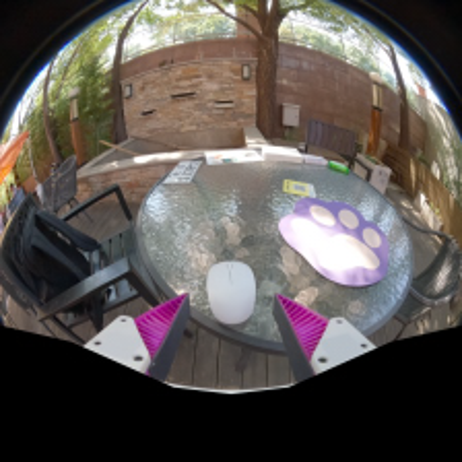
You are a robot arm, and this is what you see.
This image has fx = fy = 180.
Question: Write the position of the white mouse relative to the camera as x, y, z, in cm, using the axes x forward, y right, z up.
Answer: (20.5, 0.1, -7.2)

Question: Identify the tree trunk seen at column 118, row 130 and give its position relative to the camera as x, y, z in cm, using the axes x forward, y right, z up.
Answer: (276.8, -235.8, 208.1)

